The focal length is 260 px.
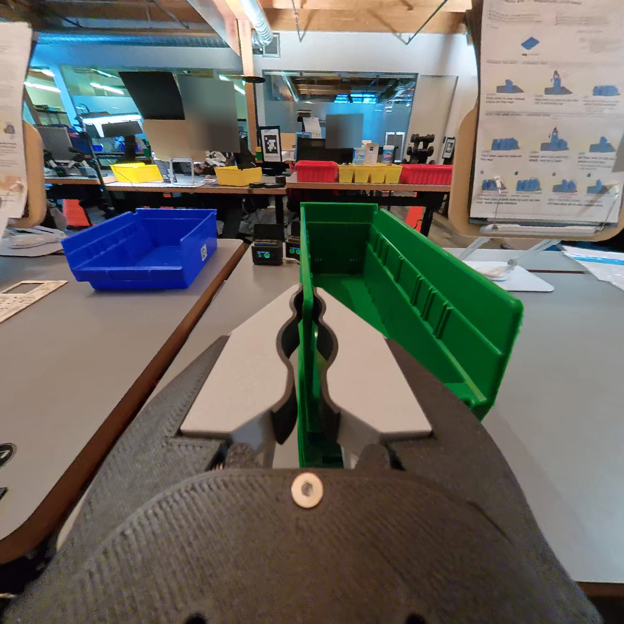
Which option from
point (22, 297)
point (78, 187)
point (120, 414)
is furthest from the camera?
point (78, 187)

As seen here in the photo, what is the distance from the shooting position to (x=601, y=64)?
487 mm

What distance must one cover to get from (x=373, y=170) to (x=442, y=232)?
2313mm

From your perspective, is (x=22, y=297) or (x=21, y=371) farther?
(x=22, y=297)

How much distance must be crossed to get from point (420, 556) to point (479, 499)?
0.063 ft

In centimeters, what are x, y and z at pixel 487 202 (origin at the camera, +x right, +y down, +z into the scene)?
(33.4, -20.8, 49.9)

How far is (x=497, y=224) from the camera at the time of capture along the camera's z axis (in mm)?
497

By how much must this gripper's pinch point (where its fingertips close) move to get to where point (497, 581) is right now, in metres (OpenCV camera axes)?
(0.028, 0.056, -0.113)

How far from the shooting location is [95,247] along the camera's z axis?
1.786 ft

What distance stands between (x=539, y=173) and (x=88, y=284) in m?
0.919

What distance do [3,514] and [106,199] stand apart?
6.773 ft

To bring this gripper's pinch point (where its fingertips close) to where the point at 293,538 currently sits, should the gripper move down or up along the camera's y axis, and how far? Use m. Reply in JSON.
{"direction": "down", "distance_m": 0.053}

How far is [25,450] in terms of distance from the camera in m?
0.255

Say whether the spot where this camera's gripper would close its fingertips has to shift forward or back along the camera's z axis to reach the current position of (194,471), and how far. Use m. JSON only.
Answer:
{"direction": "back", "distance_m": 0.096}

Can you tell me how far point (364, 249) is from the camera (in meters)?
0.364

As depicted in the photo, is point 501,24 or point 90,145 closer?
point 501,24

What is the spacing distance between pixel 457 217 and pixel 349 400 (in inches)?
22.00

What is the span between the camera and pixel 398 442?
63 millimetres

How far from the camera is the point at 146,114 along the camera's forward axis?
1.560 metres

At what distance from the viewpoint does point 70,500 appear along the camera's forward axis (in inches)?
9.44

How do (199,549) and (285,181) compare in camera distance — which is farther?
(285,181)

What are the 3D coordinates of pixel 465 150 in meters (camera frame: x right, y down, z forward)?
(0.292, -0.306, 0.498)

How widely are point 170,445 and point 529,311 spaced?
2.126 ft

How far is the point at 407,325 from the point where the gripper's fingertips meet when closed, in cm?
11.4

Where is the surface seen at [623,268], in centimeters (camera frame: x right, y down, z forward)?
(83.8, -11.6, 70.5)

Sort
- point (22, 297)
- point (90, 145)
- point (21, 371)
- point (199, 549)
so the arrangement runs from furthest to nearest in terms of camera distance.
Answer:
1. point (90, 145)
2. point (22, 297)
3. point (21, 371)
4. point (199, 549)

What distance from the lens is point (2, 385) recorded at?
0.322 metres
